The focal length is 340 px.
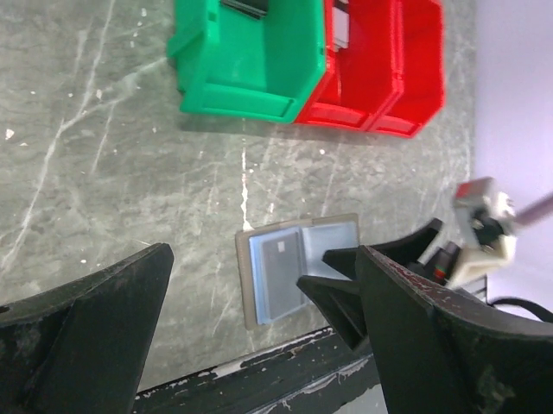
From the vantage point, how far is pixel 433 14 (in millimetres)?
458

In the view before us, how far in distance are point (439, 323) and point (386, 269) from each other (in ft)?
0.120

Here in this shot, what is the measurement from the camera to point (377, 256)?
0.433ft

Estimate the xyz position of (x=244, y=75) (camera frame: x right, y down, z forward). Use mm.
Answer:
(-32, -138, 347)

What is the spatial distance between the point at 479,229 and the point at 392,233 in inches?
12.15

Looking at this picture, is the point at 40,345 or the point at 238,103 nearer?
the point at 40,345

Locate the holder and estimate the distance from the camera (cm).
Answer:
(281,266), 37.9 cm

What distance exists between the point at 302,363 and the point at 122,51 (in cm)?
37.9

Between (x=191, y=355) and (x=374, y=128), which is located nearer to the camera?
(x=191, y=355)

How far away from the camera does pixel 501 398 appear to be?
0.060 m

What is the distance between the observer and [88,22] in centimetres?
25.7

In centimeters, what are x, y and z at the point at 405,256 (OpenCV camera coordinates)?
(11.9, 4.4, 31.0)

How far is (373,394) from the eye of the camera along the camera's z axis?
0.498 m

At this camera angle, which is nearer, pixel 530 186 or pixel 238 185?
pixel 238 185

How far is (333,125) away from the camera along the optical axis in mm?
387

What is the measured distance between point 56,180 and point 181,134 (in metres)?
0.108

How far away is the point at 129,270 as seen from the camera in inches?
4.47

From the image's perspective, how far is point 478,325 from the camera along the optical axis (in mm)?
68
